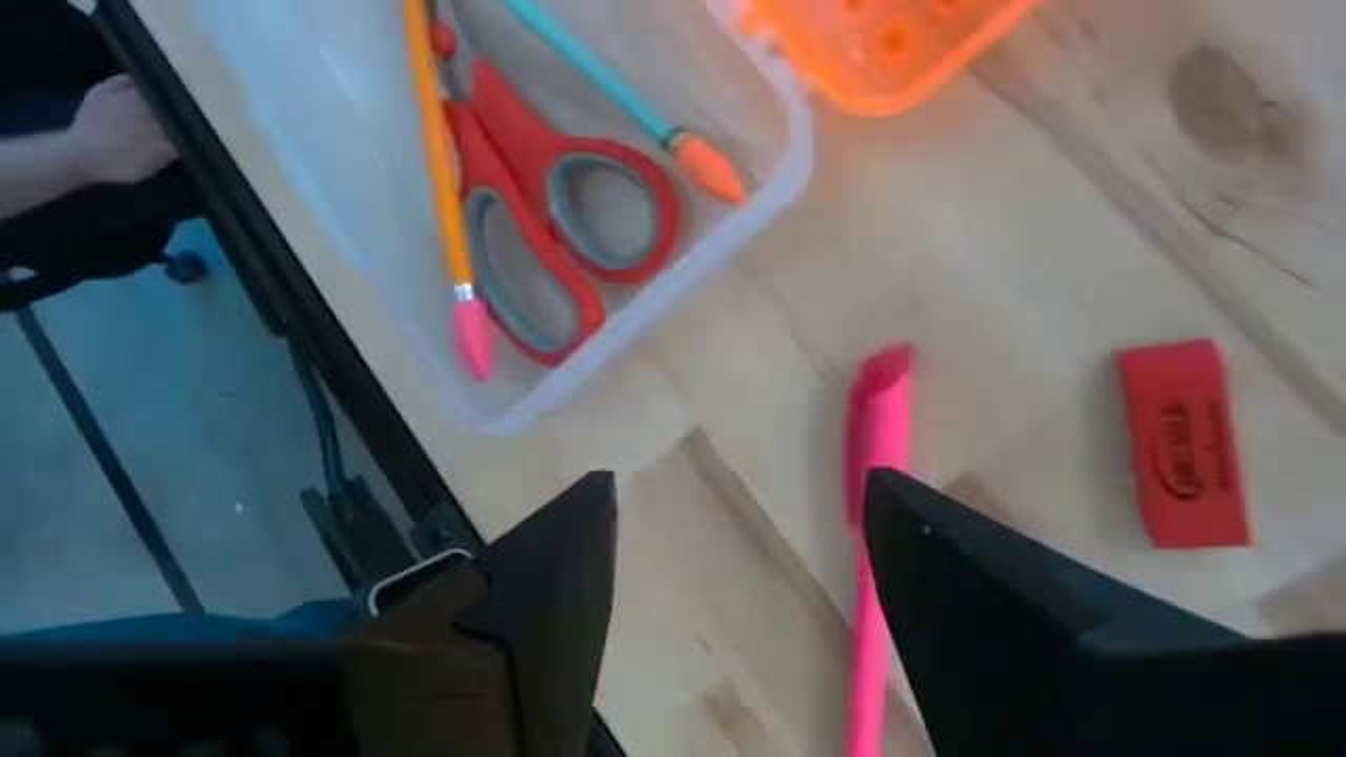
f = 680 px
[request] Pushing the red eraser leftward: does that bring it nearer the image centre?
[reply] Yes
[request] Sweeping the red-handled scissors farther from the red eraser: fingers go on which side of the red-handled scissors, left or right, in the camera view?
[reply] Right
